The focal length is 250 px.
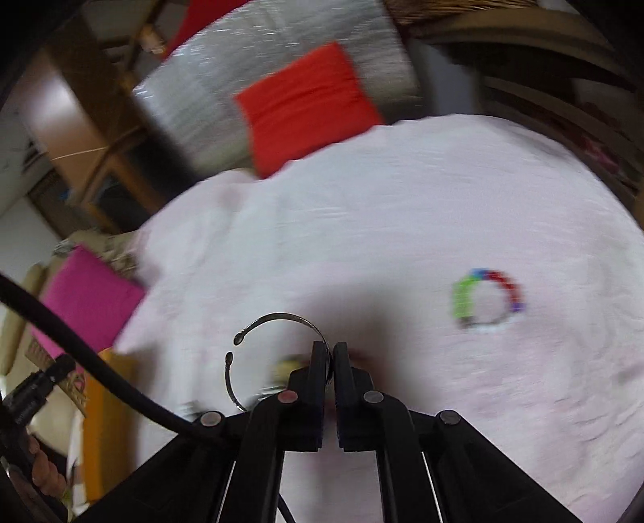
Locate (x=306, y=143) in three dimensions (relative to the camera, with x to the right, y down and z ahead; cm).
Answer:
(-5.4, -38.6, 60.7)

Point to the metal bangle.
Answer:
[257, 334]

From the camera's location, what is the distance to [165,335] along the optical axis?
35.5 centimetres

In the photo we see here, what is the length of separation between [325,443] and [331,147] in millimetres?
564

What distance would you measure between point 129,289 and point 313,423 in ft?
2.353

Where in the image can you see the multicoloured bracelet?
[487, 299]

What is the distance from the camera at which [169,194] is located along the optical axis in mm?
854

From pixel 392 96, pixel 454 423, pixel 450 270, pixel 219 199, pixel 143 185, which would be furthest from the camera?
pixel 143 185

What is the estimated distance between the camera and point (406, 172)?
0.327 metres

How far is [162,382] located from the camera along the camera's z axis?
295mm

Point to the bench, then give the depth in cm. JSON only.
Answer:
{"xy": [402, 201], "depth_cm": 29.0}

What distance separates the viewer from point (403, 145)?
15.32 inches

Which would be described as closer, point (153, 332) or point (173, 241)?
point (153, 332)

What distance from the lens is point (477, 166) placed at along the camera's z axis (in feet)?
0.897

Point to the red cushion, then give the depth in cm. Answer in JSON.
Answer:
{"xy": [306, 104], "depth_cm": 58.4}

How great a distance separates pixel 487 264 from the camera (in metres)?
0.194

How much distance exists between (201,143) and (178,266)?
0.638 m

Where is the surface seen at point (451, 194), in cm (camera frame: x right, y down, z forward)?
(15.4, -10.9, 26.3)

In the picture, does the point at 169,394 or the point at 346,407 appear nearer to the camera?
the point at 346,407

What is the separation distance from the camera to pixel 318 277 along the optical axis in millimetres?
268

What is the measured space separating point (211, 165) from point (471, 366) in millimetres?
1113
